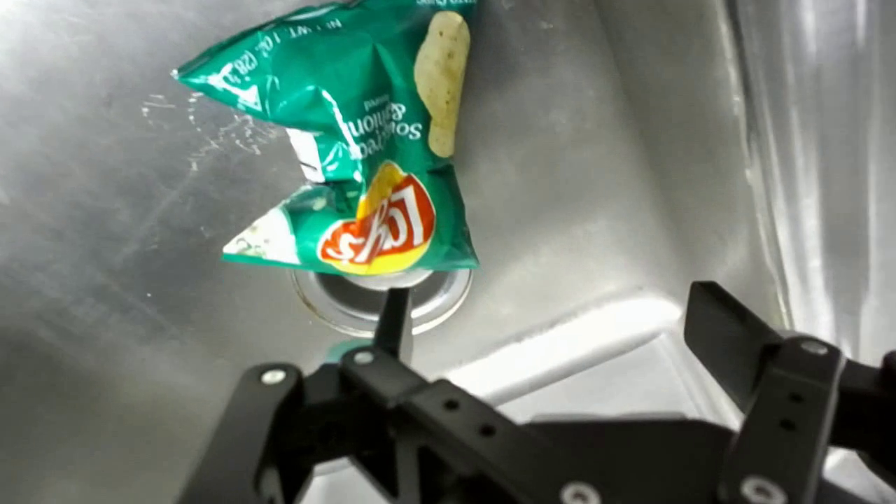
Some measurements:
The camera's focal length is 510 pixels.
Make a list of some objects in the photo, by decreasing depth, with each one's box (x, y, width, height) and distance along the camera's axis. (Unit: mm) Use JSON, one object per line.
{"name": "metal sink drain", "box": [293, 270, 179, 67], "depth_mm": 358}
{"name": "metal sink", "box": [0, 0, 794, 503], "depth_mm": 284}
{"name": "green chip bag", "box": [174, 0, 304, 274], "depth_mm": 189}

